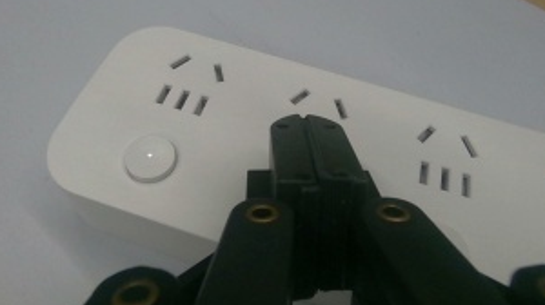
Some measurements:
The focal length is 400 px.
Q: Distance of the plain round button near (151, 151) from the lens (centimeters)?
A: That's 11.2 cm.
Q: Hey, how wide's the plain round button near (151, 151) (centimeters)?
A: It measures about 1.4 cm.
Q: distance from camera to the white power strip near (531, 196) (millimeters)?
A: Its depth is about 116 mm.
